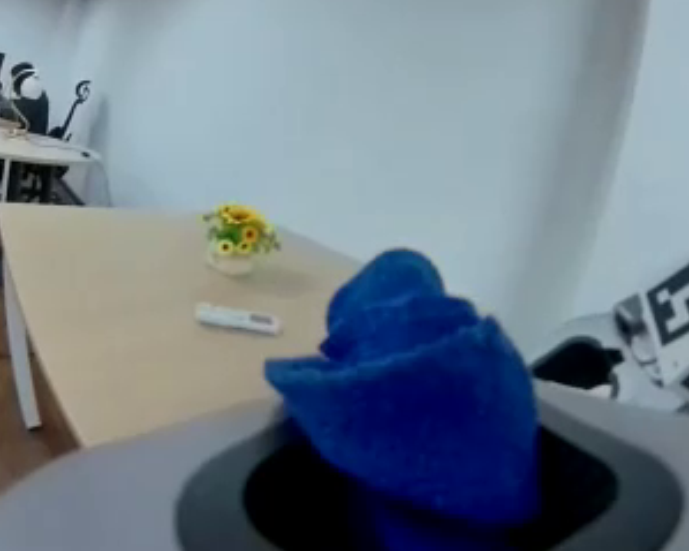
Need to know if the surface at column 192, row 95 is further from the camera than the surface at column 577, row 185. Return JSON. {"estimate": true}
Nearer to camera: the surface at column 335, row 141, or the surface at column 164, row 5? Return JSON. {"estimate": "surface at column 335, row 141"}
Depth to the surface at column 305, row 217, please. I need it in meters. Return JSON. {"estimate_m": 1.41}
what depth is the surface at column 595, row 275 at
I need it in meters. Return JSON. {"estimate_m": 0.65}
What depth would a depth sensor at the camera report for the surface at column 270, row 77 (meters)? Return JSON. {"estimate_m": 1.42}
